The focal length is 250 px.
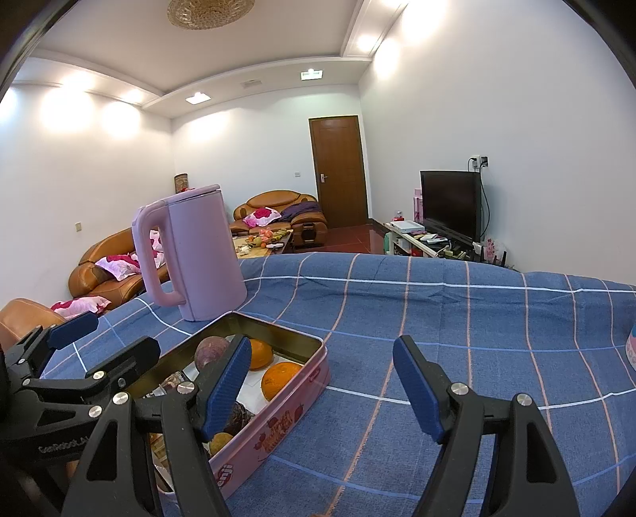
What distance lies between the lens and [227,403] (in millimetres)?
79

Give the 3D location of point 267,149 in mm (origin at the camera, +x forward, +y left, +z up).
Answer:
(3742, 919, 2139)

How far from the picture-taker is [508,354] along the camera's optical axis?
8.26 inches

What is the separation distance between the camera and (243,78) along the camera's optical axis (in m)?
2.708

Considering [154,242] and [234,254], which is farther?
[154,242]

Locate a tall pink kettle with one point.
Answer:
(190, 254)

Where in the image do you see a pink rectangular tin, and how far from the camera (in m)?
(274, 426), 0.161 m

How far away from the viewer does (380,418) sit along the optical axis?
0.181 meters

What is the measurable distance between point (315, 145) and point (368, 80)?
1.488 m

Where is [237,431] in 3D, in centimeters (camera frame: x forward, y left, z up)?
(16.6, 7.1, -13.3)

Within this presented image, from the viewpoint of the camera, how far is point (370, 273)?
1.162 ft

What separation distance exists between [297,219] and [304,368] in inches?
123.21

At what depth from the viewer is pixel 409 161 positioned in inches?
91.96

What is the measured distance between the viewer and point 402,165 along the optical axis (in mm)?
2544

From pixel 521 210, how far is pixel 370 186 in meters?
3.323

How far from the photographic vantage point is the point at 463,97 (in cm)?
114.8

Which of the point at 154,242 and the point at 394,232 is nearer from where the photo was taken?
the point at 394,232

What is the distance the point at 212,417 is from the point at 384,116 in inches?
139.13

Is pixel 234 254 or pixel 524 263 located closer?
pixel 234 254
